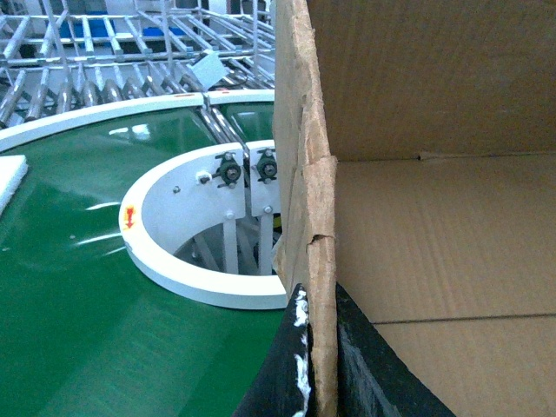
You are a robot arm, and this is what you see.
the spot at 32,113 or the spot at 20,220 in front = spot at 20,220
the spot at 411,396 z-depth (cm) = 6.2
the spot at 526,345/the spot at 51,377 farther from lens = spot at 51,377
